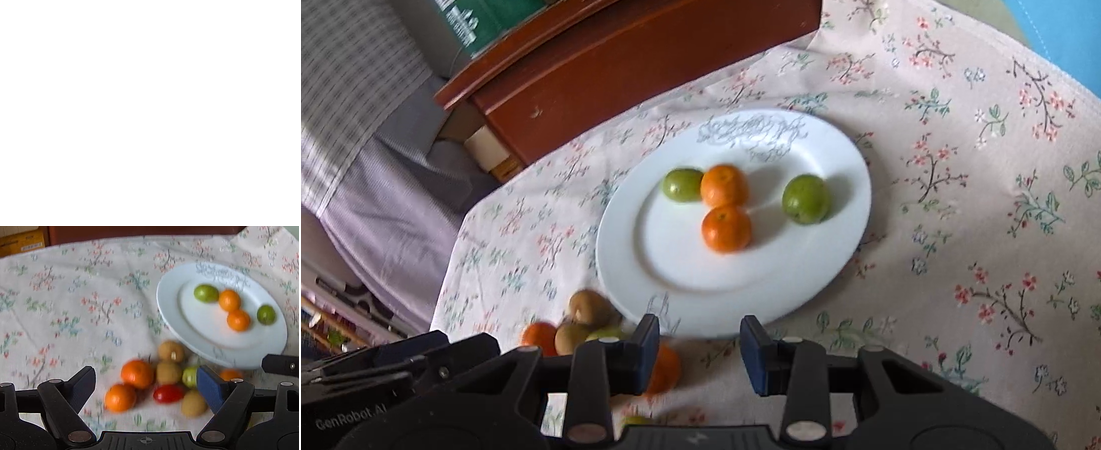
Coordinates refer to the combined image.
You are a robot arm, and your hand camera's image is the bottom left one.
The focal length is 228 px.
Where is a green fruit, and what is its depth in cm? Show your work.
Location: (188, 377)
Opposite edges: (188, 387), (190, 366)
Size in pixels = sqrt((190 - 188)^2 + (387 - 366)^2) = 21 px
Physical size: about 2.1 cm
Depth = focal length * physical size / size in pixels = 228 * 2.1 / 21 = 22.8 cm
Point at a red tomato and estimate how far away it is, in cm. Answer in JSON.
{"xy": [168, 392], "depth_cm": 20.8}
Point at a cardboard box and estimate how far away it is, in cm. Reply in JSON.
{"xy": [15, 226], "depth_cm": 40.7}
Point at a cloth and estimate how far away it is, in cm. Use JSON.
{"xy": [54, 303], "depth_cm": 28.7}
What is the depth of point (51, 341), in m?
0.25
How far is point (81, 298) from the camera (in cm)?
30.1
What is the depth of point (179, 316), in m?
0.29
